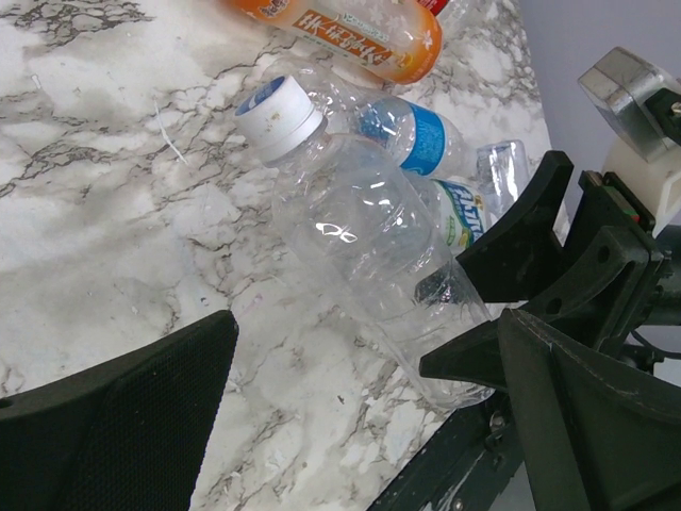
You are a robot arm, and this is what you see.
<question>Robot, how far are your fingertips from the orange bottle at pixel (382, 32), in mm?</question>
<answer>273</answer>
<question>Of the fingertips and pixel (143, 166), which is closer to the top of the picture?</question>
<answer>pixel (143, 166)</answer>
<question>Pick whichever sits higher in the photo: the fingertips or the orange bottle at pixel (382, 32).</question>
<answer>the orange bottle at pixel (382, 32)</answer>
